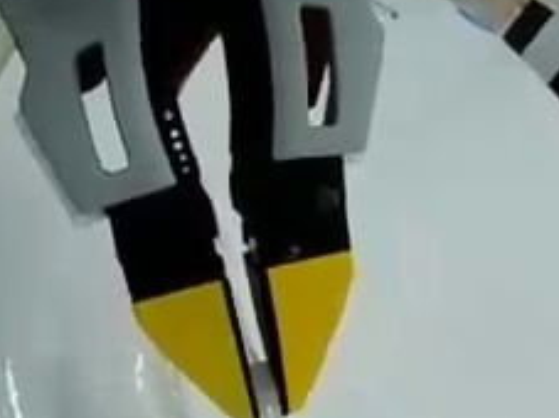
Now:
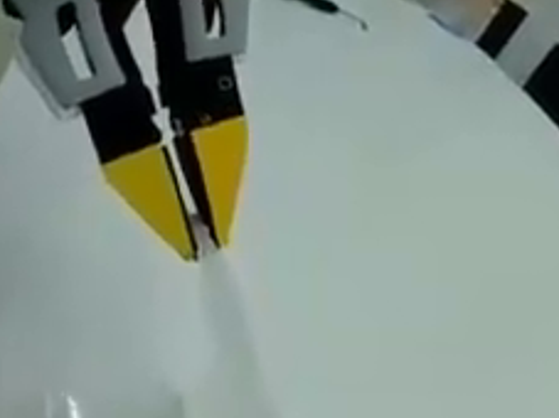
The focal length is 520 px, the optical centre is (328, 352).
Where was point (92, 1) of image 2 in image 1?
moved
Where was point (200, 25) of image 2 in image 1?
moved
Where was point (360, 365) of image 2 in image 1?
[394, 370]
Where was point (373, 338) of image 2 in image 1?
[407, 341]
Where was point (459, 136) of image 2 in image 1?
[489, 132]
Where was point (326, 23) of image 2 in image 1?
hidden
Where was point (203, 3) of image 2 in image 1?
moved
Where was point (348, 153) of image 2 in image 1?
[379, 143]
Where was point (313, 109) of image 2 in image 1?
hidden
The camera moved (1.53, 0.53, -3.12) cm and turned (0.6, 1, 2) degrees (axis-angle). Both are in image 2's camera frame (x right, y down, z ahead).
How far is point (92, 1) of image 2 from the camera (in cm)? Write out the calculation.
In image 1: it moved, so can't triangulate
Estimated depth ≈ 12.8 cm
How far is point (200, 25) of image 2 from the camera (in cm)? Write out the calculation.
In image 1: it moved, so can't triangulate
Estimated depth ≈ 14.9 cm
